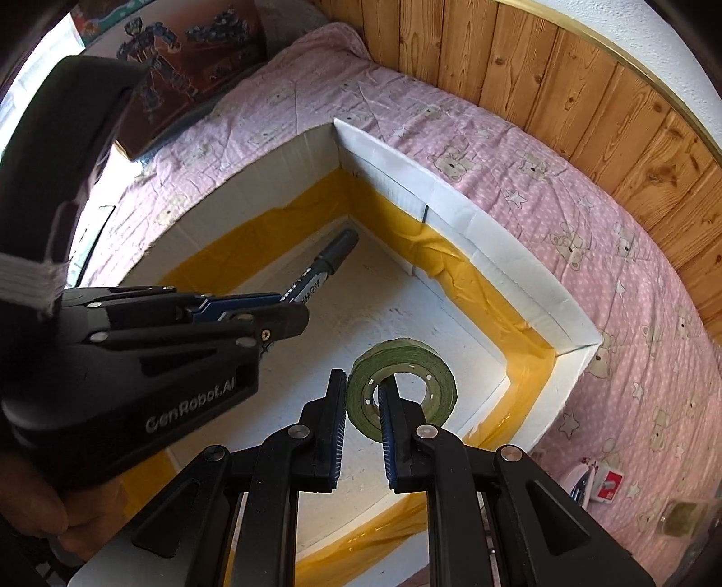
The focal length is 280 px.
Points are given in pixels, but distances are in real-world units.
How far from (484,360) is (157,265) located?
0.26 metres

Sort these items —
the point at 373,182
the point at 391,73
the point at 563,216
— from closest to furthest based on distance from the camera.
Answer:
the point at 373,182 → the point at 563,216 → the point at 391,73

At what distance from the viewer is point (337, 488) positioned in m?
0.19

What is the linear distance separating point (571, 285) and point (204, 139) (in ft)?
1.91

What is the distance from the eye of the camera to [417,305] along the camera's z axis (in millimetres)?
239

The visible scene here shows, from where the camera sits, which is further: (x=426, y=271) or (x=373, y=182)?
(x=426, y=271)

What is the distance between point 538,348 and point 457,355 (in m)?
0.08

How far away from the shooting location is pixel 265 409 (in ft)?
0.71

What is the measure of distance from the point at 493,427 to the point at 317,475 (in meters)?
0.14

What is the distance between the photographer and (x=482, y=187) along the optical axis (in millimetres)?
285

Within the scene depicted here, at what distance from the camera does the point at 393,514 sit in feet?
0.49

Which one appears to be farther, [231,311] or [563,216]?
[563,216]

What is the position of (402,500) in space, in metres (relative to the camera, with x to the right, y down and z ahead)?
(0.030, 0.138, 0.161)

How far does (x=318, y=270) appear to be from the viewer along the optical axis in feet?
0.54

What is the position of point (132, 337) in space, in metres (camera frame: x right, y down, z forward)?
(-0.069, 0.009, 0.063)

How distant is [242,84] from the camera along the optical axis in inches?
15.10

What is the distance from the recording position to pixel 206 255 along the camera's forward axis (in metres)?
0.18

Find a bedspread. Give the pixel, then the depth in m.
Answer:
(519, 167), 0.297 m
